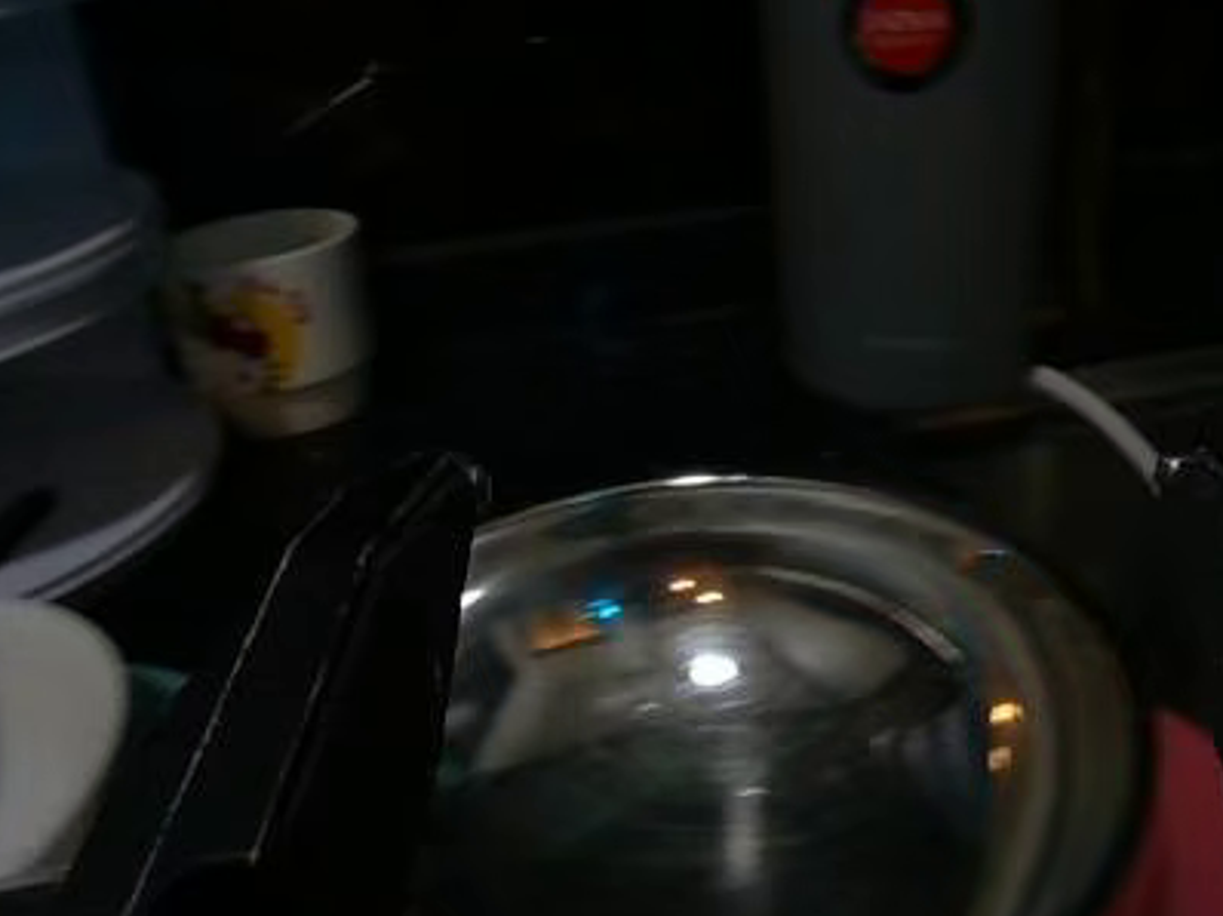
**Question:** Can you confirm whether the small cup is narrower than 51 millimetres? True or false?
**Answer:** False

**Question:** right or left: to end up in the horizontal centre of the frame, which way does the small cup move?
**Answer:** right

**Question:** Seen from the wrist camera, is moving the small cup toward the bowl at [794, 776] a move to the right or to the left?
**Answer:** right

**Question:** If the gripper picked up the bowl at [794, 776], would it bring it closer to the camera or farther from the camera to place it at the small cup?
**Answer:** farther

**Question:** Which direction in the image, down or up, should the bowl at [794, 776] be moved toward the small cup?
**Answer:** up

